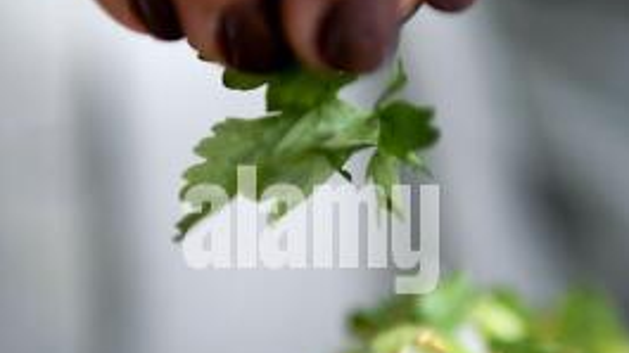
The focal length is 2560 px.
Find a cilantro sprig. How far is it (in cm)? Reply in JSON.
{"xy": [307, 140], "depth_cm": 32.1}
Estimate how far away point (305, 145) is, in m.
0.321
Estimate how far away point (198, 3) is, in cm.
29.1
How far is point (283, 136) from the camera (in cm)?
32.2
